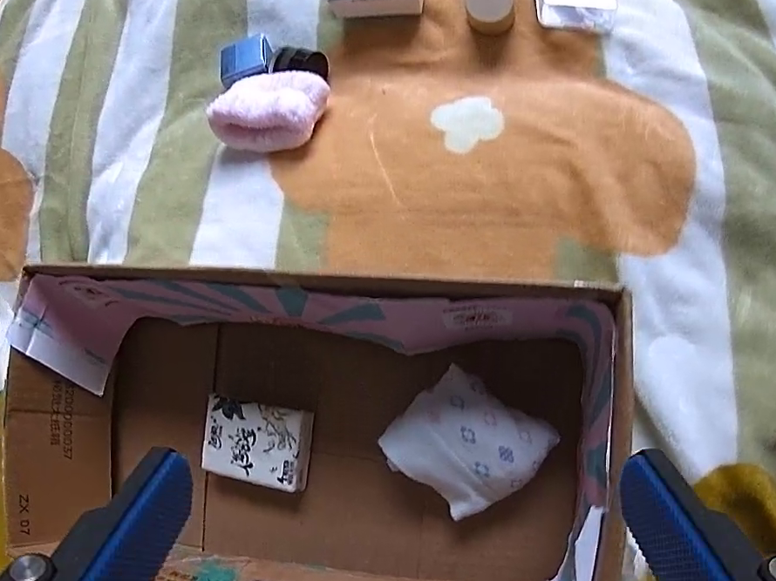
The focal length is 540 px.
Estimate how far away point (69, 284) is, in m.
0.272
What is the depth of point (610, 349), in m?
0.196
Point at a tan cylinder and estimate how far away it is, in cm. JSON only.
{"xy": [490, 5], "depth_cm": 31.0}
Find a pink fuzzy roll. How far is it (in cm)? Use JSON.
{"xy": [271, 109], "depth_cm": 32.5}
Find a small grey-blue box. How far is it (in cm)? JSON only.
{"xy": [245, 59], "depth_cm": 36.0}
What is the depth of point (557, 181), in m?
0.289
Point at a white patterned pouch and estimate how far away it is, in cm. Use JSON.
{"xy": [472, 439], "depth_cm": 24.4}
